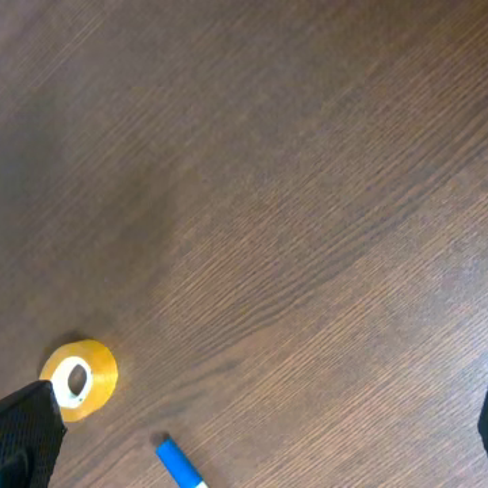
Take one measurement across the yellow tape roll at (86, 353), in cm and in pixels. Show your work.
Real span ≈ 5.1 cm
Edge pixels: (65, 346), (98, 406)
Span in the image = √((98 - 65)² + (406 - 346)²) = 68 px
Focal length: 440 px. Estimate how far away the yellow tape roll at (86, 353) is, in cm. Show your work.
Distance from the camera = focal length · real span / span in the image = 440 · 5.1 / 68 = 33.0 cm
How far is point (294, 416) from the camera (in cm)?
30.7
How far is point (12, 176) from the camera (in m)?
0.36
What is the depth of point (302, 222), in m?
0.31
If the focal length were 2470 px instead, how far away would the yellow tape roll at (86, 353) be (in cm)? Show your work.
Distance from the camera = focal length · real span / span in the image = 2470 · 5.1 / 68 = 185.2 cm
